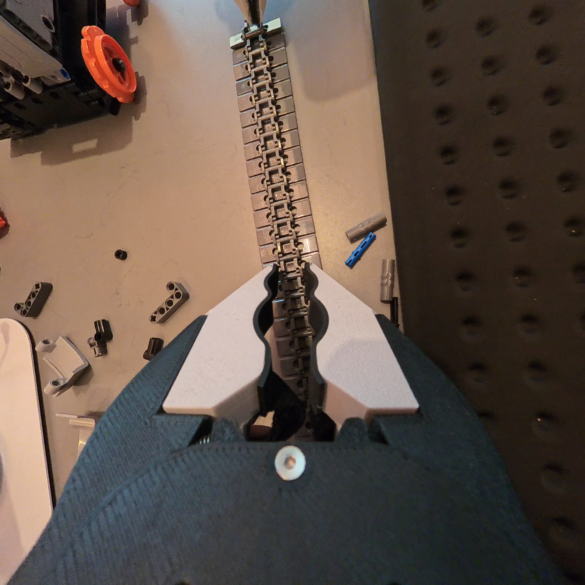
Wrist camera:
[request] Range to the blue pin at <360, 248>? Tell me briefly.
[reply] The z-distance from the camera to the blue pin at <360, 248> is 147 mm.
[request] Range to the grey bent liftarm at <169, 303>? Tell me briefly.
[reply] The z-distance from the camera to the grey bent liftarm at <169, 303> is 171 mm.
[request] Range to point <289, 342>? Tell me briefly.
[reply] The z-distance from the camera to point <289, 342> is 155 mm.
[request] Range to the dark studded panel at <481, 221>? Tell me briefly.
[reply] The z-distance from the camera to the dark studded panel at <481, 221> is 120 mm.
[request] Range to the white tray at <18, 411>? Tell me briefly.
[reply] The z-distance from the camera to the white tray at <18, 411> is 193 mm.
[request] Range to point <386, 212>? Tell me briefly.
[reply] The z-distance from the camera to point <386, 212> is 150 mm.
